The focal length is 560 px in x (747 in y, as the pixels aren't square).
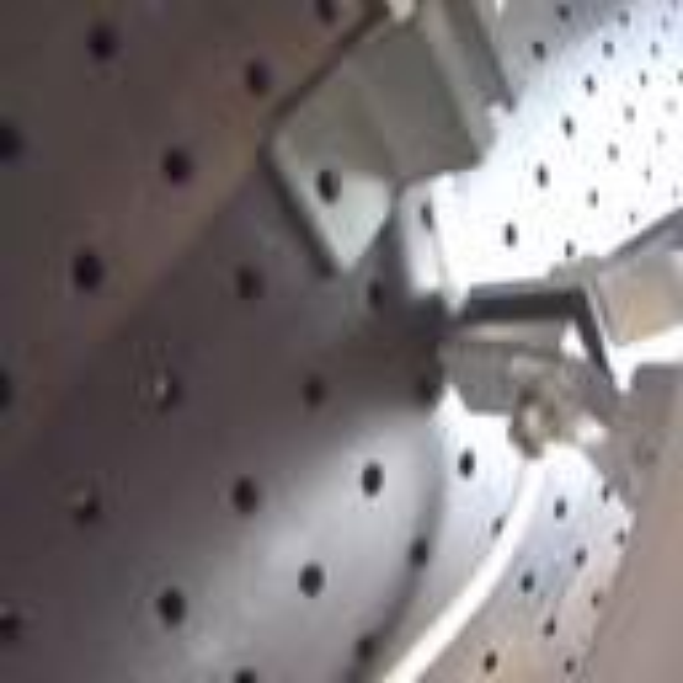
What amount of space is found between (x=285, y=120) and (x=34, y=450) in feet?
0.244

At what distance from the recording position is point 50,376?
0.095m

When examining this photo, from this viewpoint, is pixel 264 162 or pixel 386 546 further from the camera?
pixel 386 546

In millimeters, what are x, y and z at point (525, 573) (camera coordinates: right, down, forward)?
(63, 60, 184)

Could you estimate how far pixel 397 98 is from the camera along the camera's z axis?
124 mm

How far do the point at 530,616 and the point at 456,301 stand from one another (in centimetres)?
9.5

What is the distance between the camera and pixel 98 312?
100 mm

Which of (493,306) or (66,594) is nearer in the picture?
(66,594)

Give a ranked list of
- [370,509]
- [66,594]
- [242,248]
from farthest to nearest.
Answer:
1. [370,509]
2. [242,248]
3. [66,594]

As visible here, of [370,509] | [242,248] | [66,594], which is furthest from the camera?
[370,509]

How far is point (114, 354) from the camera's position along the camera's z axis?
0.335 ft

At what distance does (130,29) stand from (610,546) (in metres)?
0.222

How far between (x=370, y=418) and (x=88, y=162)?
7.9 centimetres

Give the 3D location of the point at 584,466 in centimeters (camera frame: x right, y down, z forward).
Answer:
(9.0, 3.4, 19.8)

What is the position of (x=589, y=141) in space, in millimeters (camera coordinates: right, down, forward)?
(93, -59, 196)

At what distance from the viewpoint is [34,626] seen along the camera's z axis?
9.2cm

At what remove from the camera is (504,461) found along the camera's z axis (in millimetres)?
169

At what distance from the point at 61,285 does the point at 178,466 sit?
0.036 metres

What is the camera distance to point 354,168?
12.9 centimetres

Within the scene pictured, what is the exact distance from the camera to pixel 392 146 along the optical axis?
0.134m

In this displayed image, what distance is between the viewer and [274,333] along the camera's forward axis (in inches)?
4.81

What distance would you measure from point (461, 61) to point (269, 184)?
0.047 m

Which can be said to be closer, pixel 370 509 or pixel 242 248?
pixel 242 248
